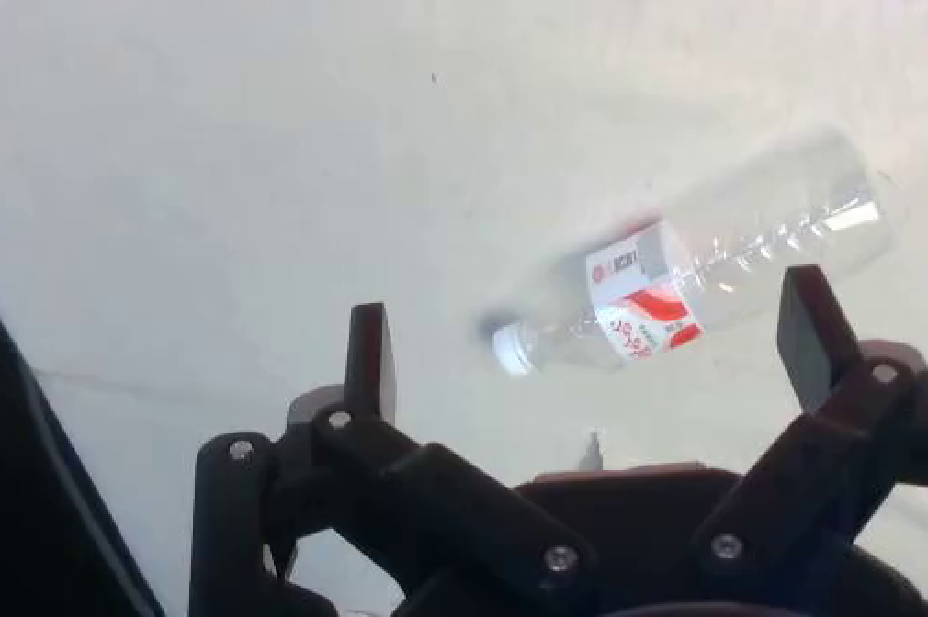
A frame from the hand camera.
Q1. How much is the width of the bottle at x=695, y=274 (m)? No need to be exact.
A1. Approx. 0.08 metres

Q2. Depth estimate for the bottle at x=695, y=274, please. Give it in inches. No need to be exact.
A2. Approx. 24 inches

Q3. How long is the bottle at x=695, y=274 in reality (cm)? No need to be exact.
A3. Approx. 23 centimetres

